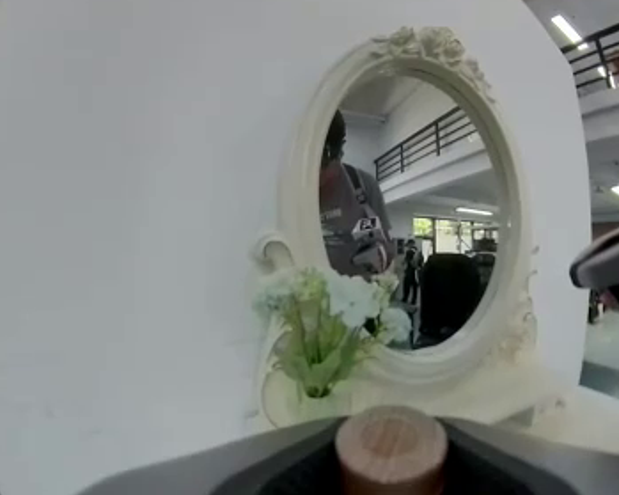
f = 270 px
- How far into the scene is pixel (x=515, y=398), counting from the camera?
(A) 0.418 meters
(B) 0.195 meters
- A
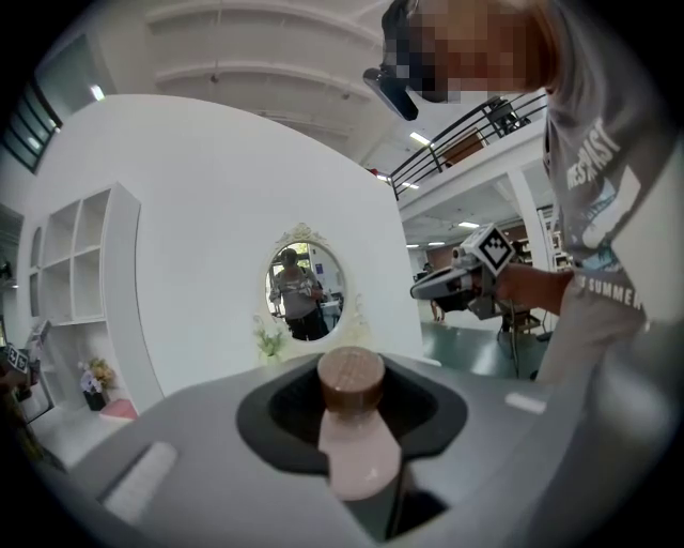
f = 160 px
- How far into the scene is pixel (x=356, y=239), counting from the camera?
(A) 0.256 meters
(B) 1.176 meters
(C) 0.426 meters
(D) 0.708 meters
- B
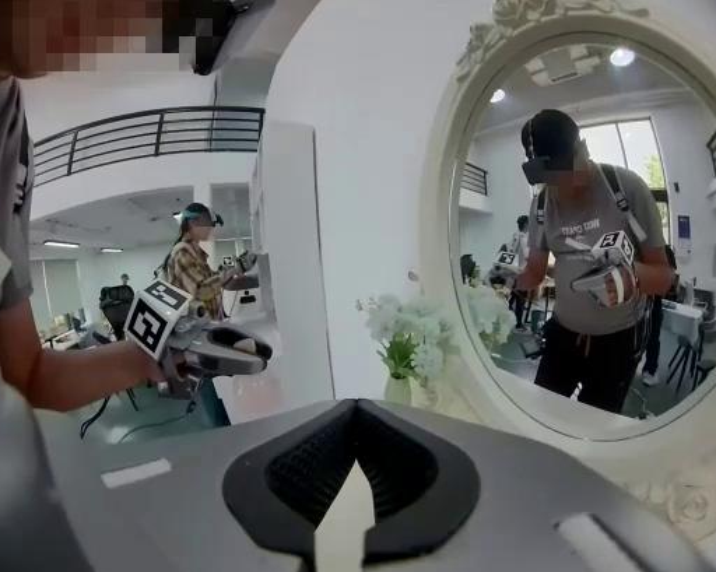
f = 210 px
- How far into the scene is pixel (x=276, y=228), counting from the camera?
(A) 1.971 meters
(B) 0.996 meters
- B
